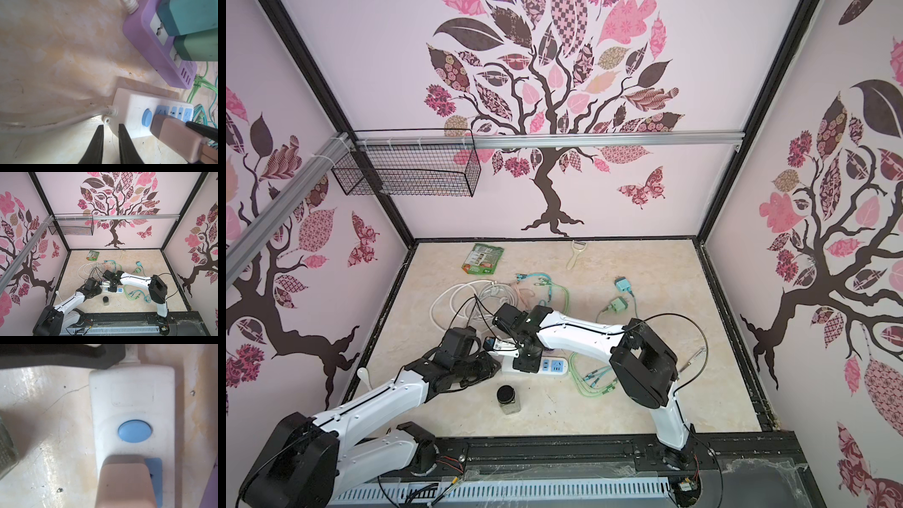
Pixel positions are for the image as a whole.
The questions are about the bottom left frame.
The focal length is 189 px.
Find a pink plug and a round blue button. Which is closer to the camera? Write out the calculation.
Pink plug: at (127, 491), depth ≈ 7.8 cm
Round blue button: at (134, 431), depth ≈ 11.0 cm
Comparison: 7.8 < 11.0
Closer: pink plug
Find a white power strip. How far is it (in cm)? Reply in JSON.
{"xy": [132, 395], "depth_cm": 10.8}
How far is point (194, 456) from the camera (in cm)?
15.1
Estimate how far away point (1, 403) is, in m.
0.14
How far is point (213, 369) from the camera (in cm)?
13.8
